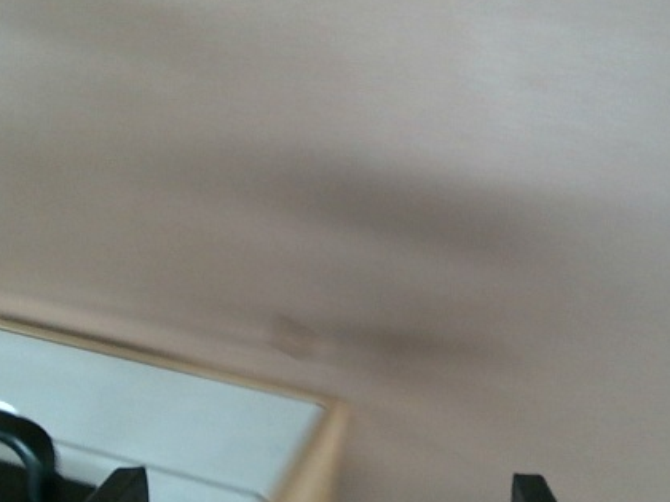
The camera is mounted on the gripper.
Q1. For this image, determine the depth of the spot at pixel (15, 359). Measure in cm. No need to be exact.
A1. Around 39 centimetres.

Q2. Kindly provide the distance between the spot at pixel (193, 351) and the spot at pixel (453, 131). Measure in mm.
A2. Roughly 218 millimetres.

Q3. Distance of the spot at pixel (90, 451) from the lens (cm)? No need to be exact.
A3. It's roughly 30 centimetres from the lens.

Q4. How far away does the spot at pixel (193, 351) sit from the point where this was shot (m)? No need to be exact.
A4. Looks like 0.41 metres.

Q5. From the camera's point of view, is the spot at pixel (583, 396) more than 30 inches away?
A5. No.

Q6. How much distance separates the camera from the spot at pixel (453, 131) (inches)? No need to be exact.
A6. Around 13 inches.

